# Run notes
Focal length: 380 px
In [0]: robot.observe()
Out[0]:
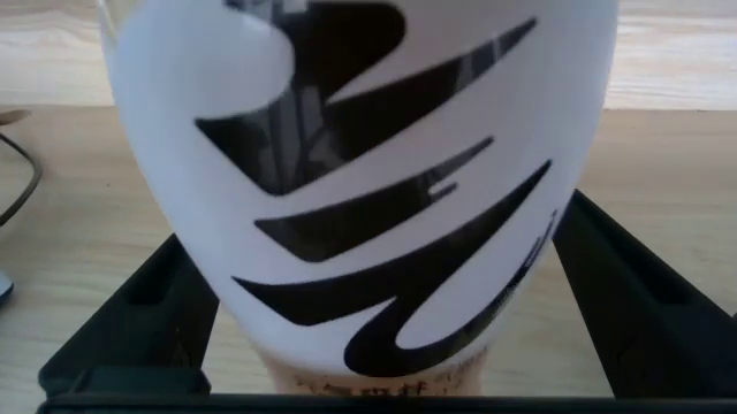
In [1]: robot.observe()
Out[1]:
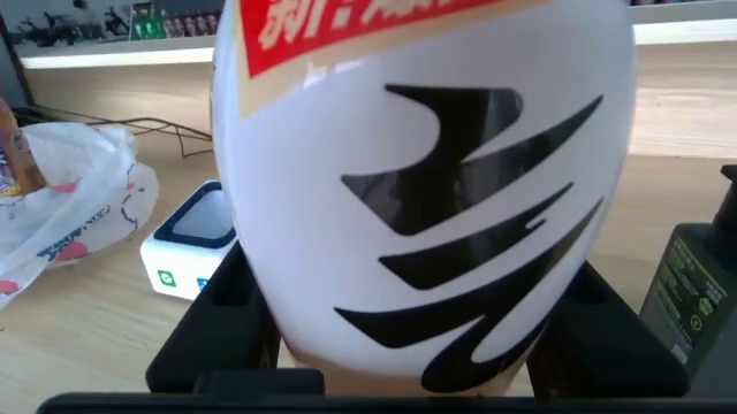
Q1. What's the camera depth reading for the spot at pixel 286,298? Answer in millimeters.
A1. Approximately 73 mm.

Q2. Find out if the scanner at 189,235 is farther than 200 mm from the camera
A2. Yep.

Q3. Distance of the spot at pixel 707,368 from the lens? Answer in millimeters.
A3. Approximately 205 mm.

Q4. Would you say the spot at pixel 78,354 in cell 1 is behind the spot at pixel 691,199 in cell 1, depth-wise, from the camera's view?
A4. Nope.

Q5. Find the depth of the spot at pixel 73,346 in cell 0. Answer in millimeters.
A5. The depth is 66 mm.

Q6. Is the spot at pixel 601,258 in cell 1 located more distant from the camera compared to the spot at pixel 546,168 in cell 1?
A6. Yep.

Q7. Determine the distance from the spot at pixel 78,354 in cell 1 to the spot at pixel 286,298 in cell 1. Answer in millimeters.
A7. Somewhere around 355 mm.

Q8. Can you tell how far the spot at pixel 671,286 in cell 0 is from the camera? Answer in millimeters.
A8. It's 79 mm away.

